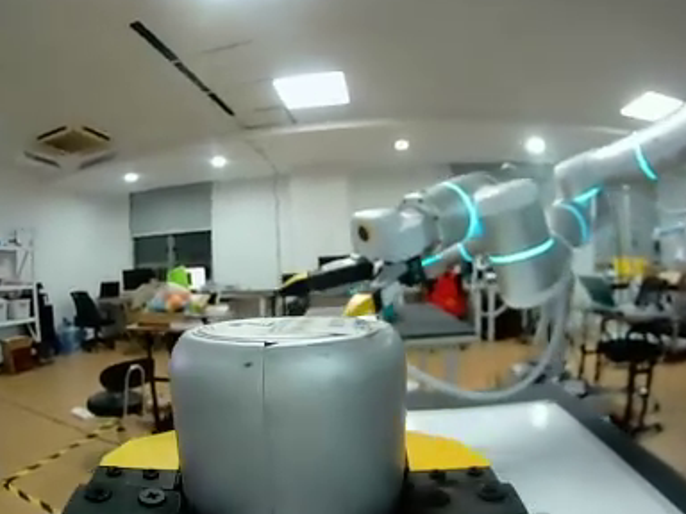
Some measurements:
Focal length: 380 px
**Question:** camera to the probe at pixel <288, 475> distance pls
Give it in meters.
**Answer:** 0.06

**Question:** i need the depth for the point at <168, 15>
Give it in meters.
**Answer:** 1.80

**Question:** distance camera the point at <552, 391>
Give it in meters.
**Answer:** 0.66

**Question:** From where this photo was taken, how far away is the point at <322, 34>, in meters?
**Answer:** 2.32

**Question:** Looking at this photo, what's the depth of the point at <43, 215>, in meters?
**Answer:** 3.87

